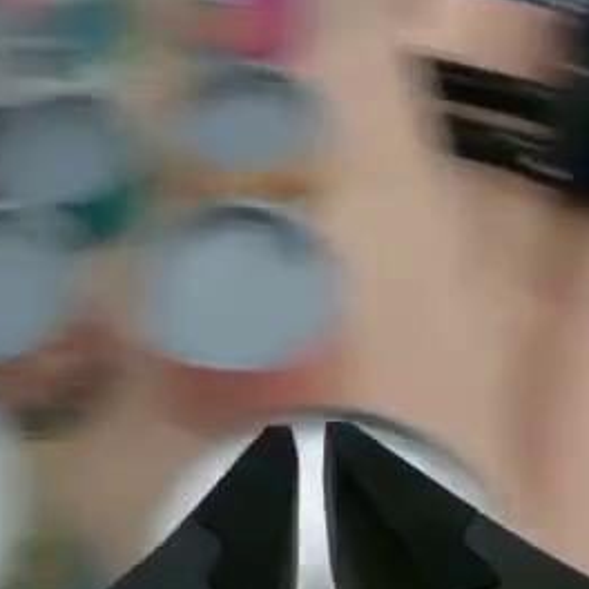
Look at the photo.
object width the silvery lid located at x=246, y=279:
2.3 in
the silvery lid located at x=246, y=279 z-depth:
9.0 in
